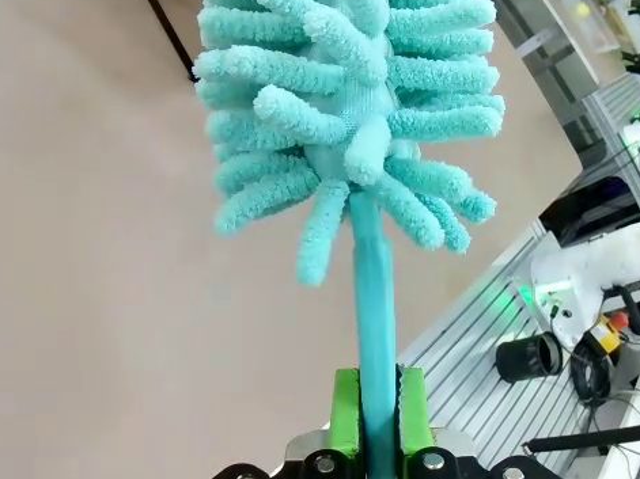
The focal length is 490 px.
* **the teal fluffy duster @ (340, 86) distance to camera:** 10.5 centimeters
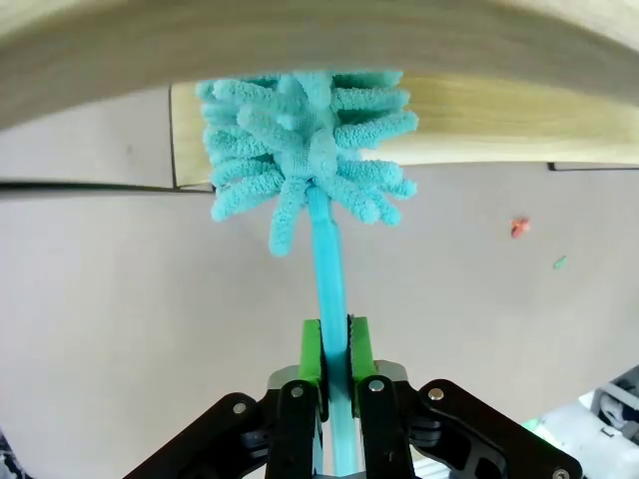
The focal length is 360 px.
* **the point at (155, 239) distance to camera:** 34.3 centimeters
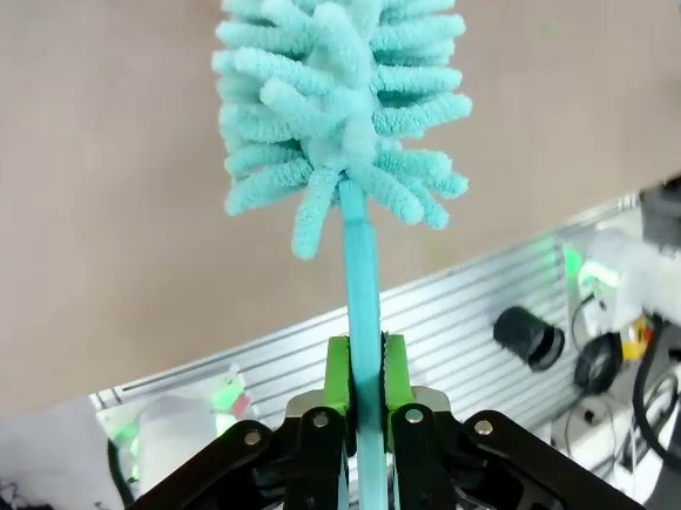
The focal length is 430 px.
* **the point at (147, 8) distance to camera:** 33.6 centimeters
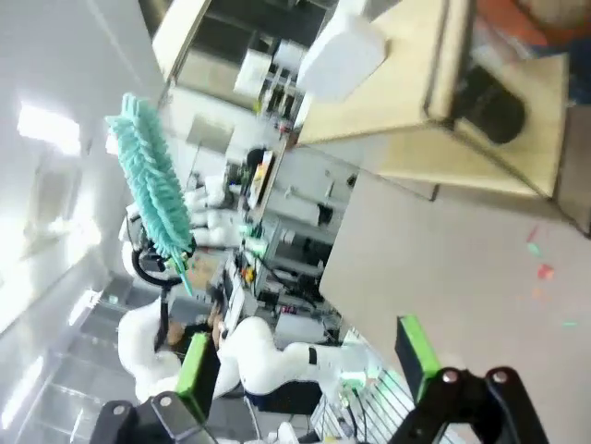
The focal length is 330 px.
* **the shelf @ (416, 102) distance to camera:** 27.0 centimeters
